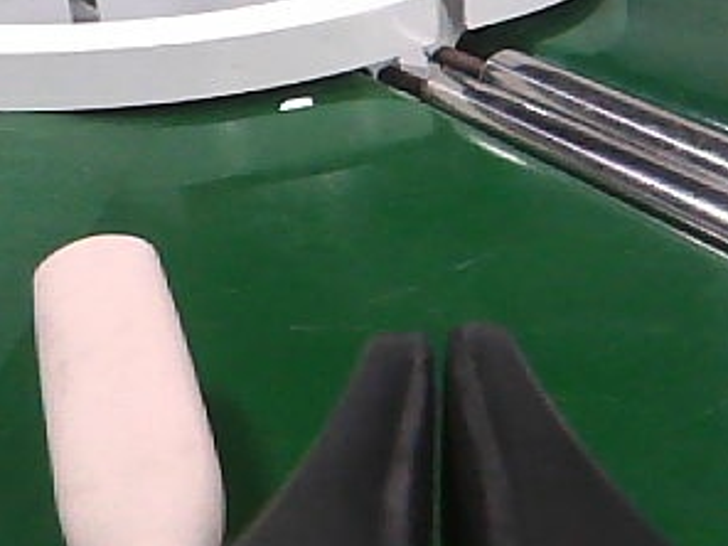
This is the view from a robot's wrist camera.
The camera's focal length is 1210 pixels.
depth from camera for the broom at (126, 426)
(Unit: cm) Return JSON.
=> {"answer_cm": 30.7}
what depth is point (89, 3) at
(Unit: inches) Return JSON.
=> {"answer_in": 43.2}
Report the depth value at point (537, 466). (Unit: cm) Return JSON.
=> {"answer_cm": 9.0}
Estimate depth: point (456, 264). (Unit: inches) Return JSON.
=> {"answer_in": 18.7}
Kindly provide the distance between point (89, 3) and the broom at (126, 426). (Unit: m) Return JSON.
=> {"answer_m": 0.862}
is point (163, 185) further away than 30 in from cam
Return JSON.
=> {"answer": false}
